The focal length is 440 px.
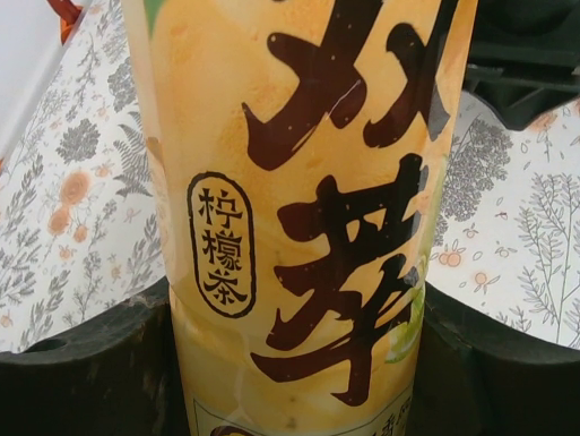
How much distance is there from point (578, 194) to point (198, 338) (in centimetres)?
35.1

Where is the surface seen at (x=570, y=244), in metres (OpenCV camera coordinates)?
(0.210, 0.019, 0.328)

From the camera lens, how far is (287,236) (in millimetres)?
65

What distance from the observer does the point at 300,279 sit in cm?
6.8

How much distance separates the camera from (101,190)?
0.495 metres

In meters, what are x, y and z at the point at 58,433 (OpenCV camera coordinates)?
(-0.031, 0.029, 0.060)

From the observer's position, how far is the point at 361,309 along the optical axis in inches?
2.93

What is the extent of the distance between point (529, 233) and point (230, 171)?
0.339m

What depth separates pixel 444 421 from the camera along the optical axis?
80 millimetres

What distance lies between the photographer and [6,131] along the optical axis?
591 mm

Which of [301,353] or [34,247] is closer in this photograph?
[301,353]

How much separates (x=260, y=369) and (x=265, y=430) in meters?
0.016

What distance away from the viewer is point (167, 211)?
7.3cm

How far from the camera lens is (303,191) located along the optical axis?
6.2 centimetres

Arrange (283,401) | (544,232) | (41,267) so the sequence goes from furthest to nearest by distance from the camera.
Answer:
(41,267) > (544,232) > (283,401)

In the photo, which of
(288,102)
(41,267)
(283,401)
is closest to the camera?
(288,102)

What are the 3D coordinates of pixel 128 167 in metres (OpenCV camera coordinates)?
(-0.180, -0.057, 0.491)

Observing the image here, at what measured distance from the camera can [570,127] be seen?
35.0 centimetres

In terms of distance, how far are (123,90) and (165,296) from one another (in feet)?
1.593

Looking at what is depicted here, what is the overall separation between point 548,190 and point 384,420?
0.317m

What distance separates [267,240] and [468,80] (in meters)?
0.242

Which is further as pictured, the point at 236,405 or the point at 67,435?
the point at 236,405

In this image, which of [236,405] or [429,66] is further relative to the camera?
[236,405]
